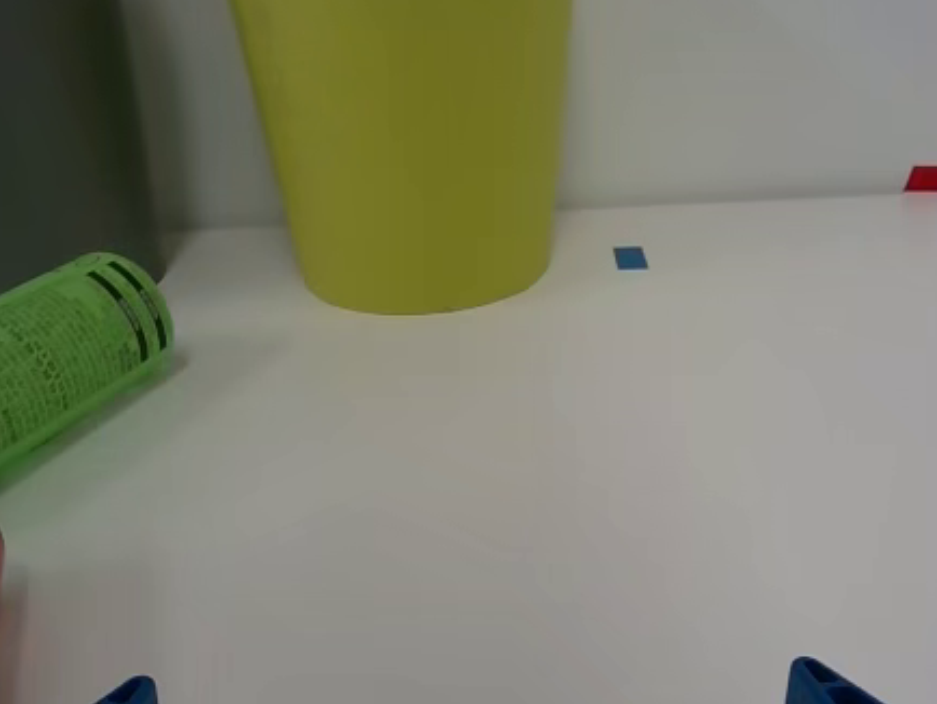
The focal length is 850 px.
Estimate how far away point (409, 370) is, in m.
0.43
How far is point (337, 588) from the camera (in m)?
0.29
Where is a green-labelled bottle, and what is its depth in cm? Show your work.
Location: (29, 366)
Edges: (2, 295), (76, 419)
Span in the image = √((76 - 2)² + (419 - 295)²) = 144 px
Physical span ≈ 6.2 cm
Depth = focal length · physical span / span in the image = 850 · 6.2 / 144 = 36.6 cm
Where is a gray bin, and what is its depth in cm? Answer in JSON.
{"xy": [50, 139], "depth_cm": 45.2}
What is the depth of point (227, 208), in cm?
63.1
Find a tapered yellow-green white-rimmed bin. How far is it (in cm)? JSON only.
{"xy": [402, 35], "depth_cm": 39.4}
